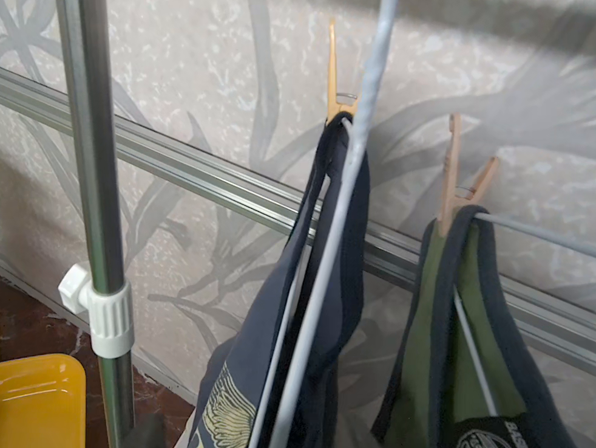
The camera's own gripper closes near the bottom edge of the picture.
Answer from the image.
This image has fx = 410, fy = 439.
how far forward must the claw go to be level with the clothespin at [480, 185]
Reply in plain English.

224 millimetres forward.

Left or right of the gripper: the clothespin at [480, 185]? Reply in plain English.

Right, that's it.

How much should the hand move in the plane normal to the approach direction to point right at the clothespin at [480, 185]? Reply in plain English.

Shift 178 millimetres right and 45 millimetres down.

